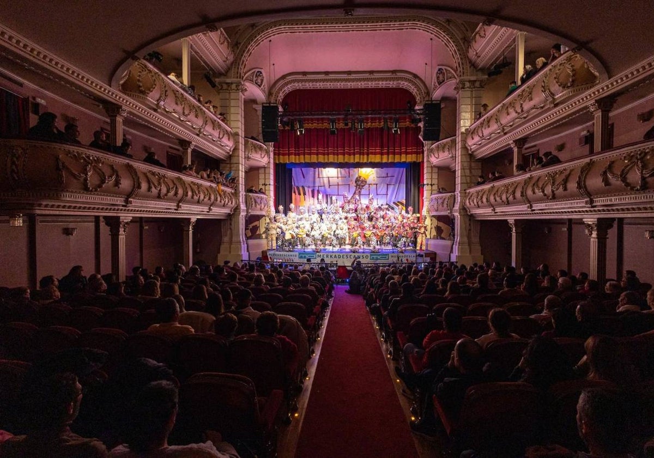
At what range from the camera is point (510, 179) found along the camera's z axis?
424 inches

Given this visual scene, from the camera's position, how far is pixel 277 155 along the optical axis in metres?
20.5

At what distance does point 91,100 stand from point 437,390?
9471mm

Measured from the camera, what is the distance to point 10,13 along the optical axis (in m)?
5.35

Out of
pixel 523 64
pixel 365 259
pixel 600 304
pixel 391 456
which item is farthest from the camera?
pixel 365 259

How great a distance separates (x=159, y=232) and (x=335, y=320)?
8.94 metres

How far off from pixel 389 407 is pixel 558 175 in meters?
7.07

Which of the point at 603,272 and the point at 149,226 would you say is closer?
the point at 603,272

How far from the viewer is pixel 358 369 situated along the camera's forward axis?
15.9 ft

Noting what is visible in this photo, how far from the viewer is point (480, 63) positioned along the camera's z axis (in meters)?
15.1

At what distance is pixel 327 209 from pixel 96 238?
466 inches

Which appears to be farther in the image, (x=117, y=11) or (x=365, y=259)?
(x=365, y=259)

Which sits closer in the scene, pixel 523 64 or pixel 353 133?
pixel 523 64

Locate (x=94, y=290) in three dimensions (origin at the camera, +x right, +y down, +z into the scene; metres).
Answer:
(-3.81, 1.01, 6.10)

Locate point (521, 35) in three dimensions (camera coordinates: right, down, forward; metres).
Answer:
(6.26, -6.23, 11.97)

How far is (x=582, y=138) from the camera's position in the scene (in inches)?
412

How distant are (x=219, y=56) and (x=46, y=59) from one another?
968 cm

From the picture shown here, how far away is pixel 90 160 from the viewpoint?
6605mm

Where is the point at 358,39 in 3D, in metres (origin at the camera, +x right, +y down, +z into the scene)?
(1.39, -8.39, 16.50)

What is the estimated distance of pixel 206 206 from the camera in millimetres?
12688

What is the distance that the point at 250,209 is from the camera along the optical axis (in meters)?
17.0

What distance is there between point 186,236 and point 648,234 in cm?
1244

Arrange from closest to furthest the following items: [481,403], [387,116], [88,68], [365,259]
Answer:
1. [481,403]
2. [88,68]
3. [365,259]
4. [387,116]
